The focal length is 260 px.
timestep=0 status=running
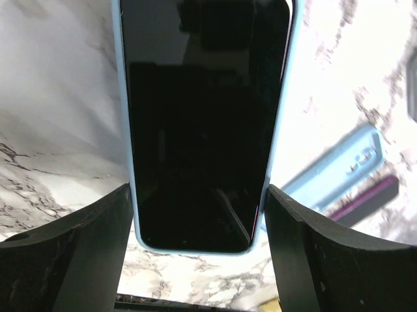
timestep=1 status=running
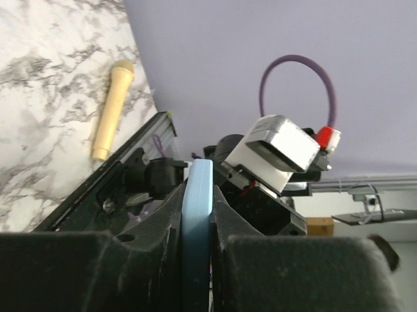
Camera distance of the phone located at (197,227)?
The estimated depth of the phone located at (197,227) from the camera is 9.4 centimeters.
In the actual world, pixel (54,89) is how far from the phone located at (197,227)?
Measured in 3D, the distance from pixel (54,89) to the phone located at (197,227) is 43.6 centimeters.
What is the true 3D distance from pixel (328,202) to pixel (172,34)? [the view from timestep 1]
Pixel (172,34) lies at a distance from pixel (328,202) of about 257.5 centimeters.
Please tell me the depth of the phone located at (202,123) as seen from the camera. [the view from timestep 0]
Along the camera's viewing axis, the phone located at (202,123) is 12.3 centimeters out.
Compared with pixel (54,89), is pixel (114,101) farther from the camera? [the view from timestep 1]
yes
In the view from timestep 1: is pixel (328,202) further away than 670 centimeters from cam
no
